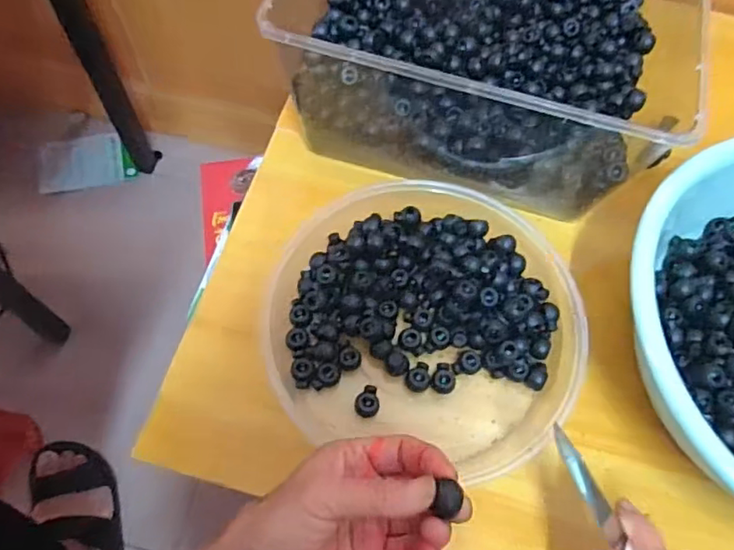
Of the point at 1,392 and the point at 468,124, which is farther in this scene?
the point at 1,392

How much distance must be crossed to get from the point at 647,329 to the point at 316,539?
0.23m

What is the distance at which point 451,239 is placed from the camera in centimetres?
45.5

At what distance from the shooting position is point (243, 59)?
108.8cm

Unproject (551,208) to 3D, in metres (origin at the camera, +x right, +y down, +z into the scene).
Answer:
(0.159, -0.057, 0.499)

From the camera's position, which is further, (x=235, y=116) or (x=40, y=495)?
(x=235, y=116)

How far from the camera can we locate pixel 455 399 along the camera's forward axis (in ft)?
1.40

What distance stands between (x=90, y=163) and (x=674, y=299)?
3.325ft

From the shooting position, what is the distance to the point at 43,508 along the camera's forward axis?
2.548ft

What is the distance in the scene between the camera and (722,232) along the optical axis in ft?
1.53

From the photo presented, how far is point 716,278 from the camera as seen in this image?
447mm

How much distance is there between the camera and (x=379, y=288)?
437mm

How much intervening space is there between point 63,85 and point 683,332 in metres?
1.09

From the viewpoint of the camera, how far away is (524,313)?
424mm

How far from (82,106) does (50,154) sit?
0.12 m

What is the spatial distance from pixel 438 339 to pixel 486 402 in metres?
0.06

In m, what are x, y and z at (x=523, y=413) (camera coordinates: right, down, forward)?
(0.114, 0.101, 0.419)

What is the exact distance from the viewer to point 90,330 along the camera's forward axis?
104.3 cm

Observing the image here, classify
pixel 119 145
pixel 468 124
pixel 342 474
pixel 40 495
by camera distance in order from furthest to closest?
1. pixel 119 145
2. pixel 40 495
3. pixel 468 124
4. pixel 342 474

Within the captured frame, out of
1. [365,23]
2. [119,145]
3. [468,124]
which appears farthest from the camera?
[119,145]

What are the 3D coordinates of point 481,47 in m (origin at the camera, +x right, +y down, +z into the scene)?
(0.096, -0.191, 0.486)

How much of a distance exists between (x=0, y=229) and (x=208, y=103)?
16.89 inches
